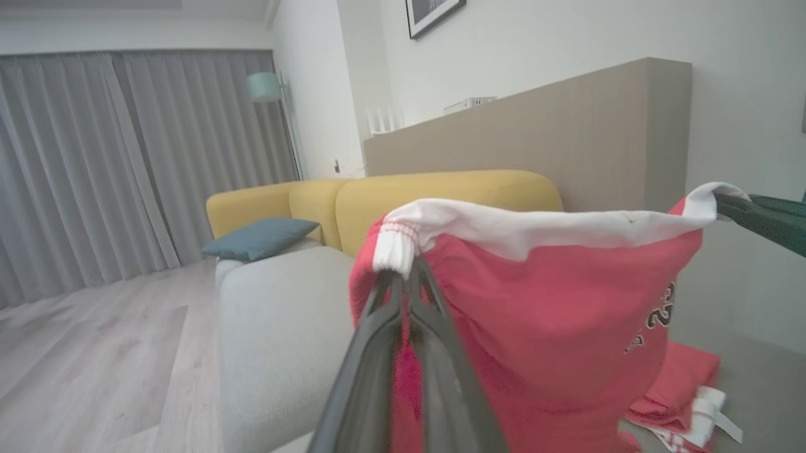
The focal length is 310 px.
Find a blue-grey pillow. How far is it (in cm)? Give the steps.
Pixel: (259, 241)
Endpoints: (220, 257), (307, 220)
Size in the image = √((307 - 220)² + (257 - 220)²) = 95 px
True size ≈ 50.5 cm
Depth = focal length · true size / size in the image = 310 · 50.5 / 95 = 164.8 cm
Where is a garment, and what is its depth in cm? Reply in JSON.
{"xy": [555, 279], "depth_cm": 13.2}
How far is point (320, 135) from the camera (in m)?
2.58
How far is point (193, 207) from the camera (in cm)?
318.9
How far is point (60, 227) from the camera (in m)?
2.65
